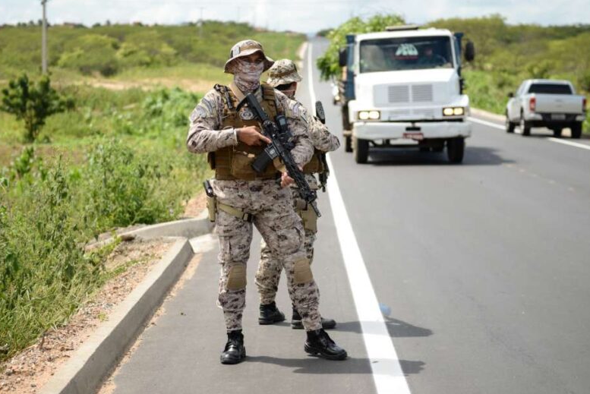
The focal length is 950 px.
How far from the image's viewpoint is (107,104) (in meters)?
40.7

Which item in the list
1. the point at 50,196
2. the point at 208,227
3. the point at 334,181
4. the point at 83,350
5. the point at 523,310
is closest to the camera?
the point at 83,350

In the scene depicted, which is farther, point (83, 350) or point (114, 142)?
point (114, 142)

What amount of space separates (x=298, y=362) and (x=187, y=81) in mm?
56677

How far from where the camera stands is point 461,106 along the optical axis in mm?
18551

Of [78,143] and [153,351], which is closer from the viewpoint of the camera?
[153,351]

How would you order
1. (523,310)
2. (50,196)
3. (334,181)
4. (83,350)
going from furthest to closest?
(334,181)
(50,196)
(523,310)
(83,350)

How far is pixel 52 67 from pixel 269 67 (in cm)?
7094

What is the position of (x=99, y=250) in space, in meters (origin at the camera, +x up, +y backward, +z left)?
(-0.52, -9.18, 1.88)

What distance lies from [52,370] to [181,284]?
307 centimetres

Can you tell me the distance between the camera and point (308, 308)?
6.11 metres

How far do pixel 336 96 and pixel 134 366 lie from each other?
22.3 meters

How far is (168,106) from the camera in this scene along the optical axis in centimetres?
3494

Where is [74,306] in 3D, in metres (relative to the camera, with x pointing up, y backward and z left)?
(-0.81, -7.00, 1.63)

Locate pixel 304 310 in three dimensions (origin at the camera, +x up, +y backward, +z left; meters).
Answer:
(-0.72, -6.12, -0.06)

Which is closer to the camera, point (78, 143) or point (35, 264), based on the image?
point (35, 264)

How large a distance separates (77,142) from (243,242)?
20363mm

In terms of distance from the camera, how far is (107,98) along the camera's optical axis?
43.3m

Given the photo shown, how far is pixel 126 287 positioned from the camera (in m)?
7.84

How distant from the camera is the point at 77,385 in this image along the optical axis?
17.1 feet

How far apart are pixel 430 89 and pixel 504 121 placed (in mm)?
17256

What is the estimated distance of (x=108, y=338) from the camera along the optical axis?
608cm

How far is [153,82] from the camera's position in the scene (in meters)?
61.8
